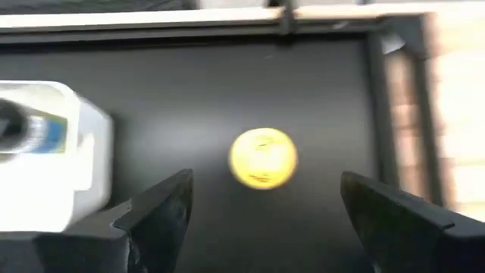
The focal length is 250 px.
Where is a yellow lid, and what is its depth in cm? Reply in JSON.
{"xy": [263, 156], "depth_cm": 19.8}
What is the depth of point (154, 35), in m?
0.30
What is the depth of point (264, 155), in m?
0.20
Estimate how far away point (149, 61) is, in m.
0.32
